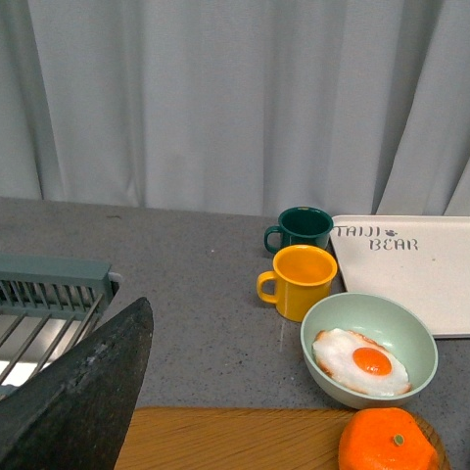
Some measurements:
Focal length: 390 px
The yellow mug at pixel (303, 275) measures 0.073 m across.
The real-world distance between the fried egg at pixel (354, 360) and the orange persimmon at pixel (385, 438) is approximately 0.109 m.
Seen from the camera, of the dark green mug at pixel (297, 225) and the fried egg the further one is the dark green mug.
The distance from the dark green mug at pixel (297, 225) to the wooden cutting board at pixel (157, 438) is 0.331 m.
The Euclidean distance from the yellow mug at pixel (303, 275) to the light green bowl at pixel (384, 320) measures 0.116 m.
